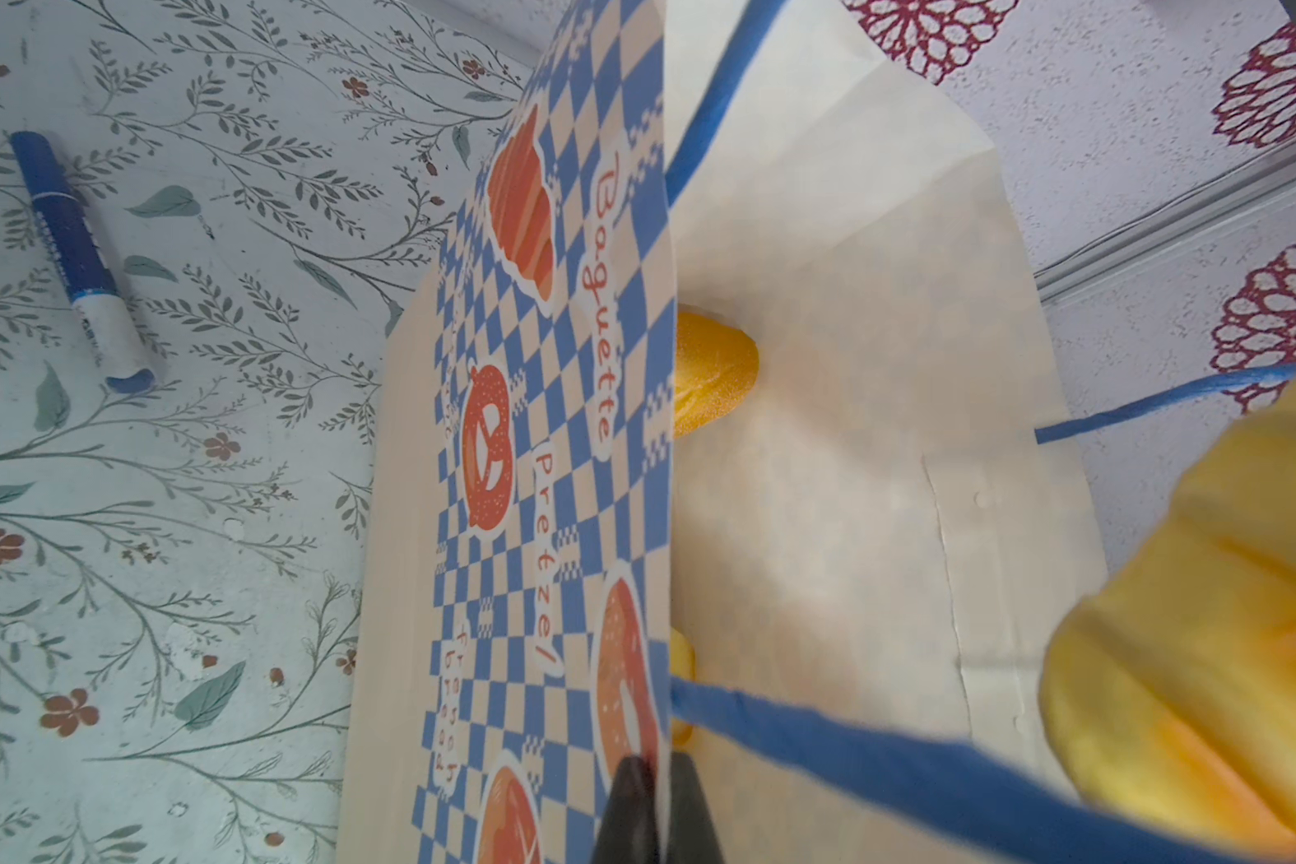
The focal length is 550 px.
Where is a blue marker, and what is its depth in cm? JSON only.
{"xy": [80, 256], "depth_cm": 27.0}
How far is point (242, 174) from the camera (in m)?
0.330
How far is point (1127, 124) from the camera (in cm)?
55.7
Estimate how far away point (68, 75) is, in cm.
29.9
